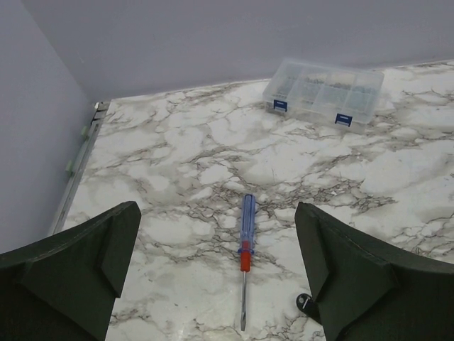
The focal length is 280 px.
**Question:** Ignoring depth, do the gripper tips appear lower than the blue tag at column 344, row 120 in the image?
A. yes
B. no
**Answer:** A.

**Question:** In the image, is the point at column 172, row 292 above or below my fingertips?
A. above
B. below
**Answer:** B.

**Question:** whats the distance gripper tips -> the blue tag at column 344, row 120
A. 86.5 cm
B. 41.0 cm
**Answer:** B.

